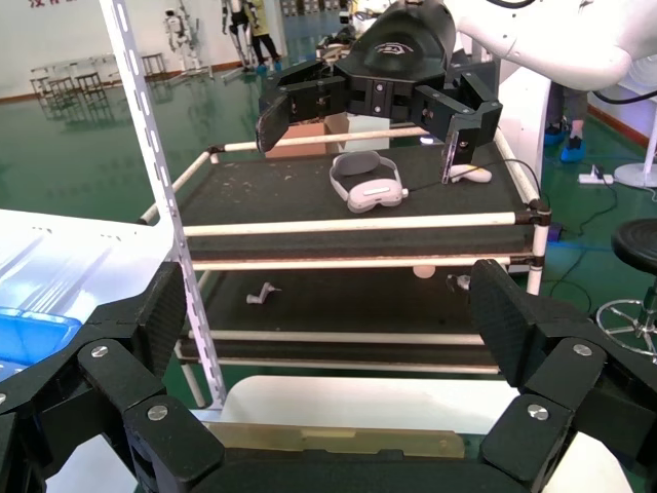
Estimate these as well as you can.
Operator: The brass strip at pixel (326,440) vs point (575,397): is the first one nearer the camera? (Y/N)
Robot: N
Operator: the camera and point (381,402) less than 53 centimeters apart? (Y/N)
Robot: N
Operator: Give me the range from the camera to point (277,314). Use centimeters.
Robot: 150.9 centimeters
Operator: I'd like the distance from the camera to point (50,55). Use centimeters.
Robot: 517.9 centimeters
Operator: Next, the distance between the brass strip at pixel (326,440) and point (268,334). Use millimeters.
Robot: 803 millimeters
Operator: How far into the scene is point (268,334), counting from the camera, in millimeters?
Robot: 1420 millimeters
